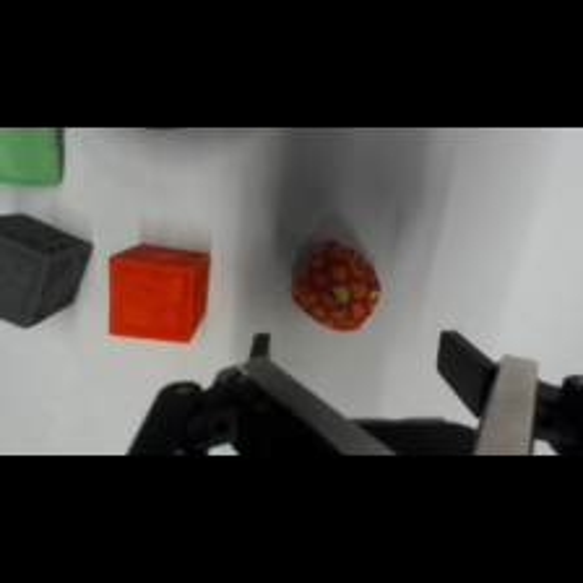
distance from camera to the white table seen at (495,222)? No need to be exact. Answer in a sentence.
The photo places the white table seen at (495,222) at a depth of 26 cm.

distance from camera to the red ball seen at (337,284)? No need to be exact. Answer in a sentence.
The photo places the red ball seen at (337,284) at a depth of 21 cm.

distance from camera to point (516,287)? No need to be exact. Tell me briefly.
The photo places point (516,287) at a depth of 28 cm.

distance from camera to the green block seen at (29,154)? No need to be exact. Answer in a sentence.
The photo places the green block seen at (29,154) at a depth of 21 cm.

distance from camera to the dark grey cube seen at (40,269)? No need to be exact. Answer in a sentence.
The photo places the dark grey cube seen at (40,269) at a depth of 21 cm.

distance from camera to the red cube seen at (160,292)? No need to be exact. Answer in a sentence.
The photo places the red cube seen at (160,292) at a depth of 21 cm.

dist the dark grey cube seen at (40,269) to point (459,311)? No need to be exact. Answer in a sentence.
The vector from the dark grey cube seen at (40,269) to point (459,311) has a length of 32 cm.

